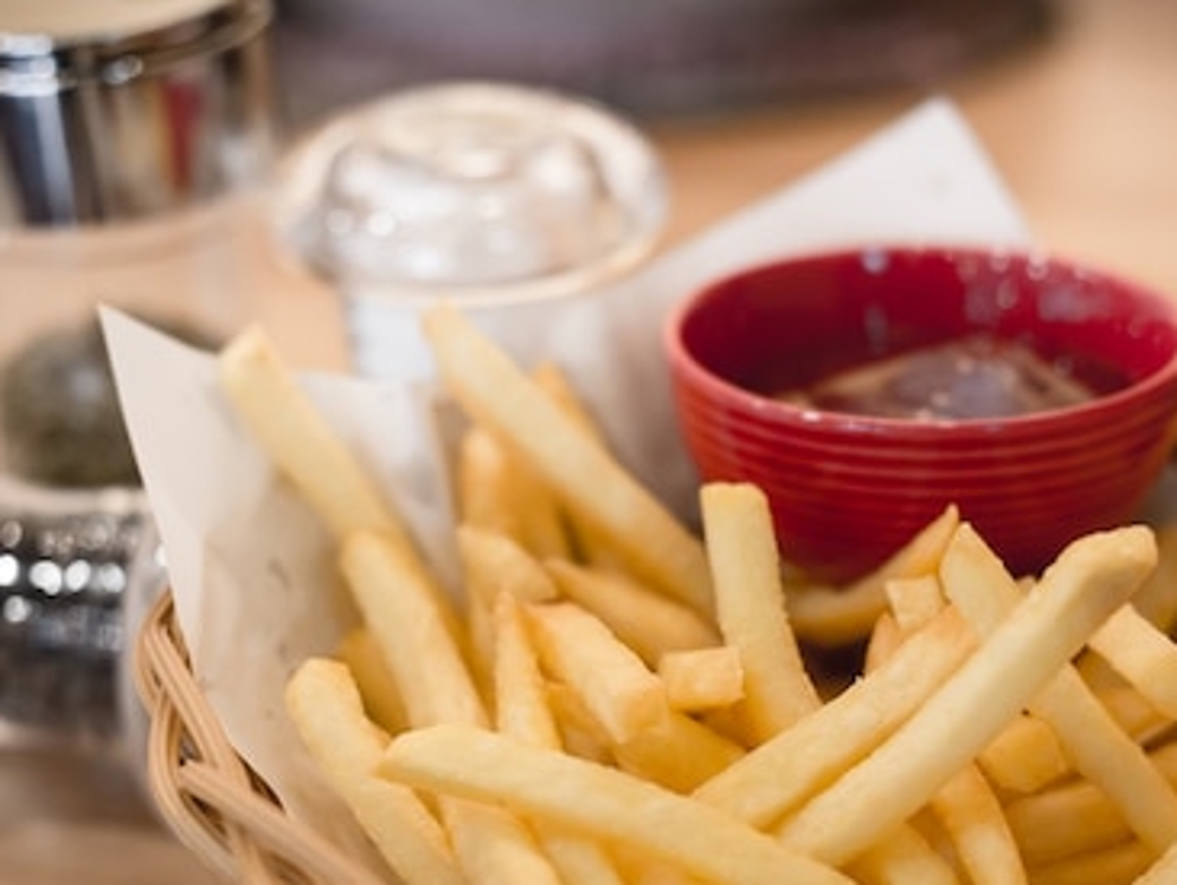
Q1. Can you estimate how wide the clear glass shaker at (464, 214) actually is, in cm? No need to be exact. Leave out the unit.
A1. 5

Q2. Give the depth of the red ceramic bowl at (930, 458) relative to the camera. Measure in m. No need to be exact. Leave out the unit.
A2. 0.49

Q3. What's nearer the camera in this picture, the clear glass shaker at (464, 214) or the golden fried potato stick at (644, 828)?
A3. golden fried potato stick

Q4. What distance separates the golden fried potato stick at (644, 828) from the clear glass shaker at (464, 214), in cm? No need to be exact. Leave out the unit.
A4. 21

